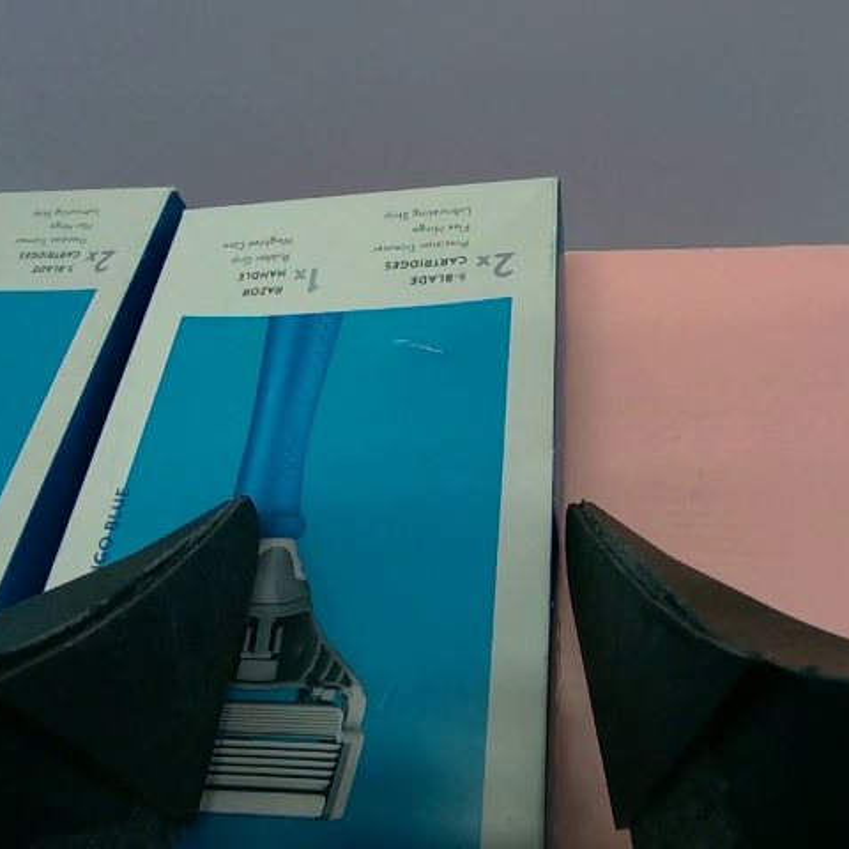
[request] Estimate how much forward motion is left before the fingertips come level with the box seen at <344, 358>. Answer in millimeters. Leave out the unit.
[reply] 37
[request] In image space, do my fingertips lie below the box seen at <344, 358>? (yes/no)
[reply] Yes.
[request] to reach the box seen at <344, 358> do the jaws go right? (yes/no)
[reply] No.
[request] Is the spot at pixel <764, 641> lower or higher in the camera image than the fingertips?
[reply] Lower.
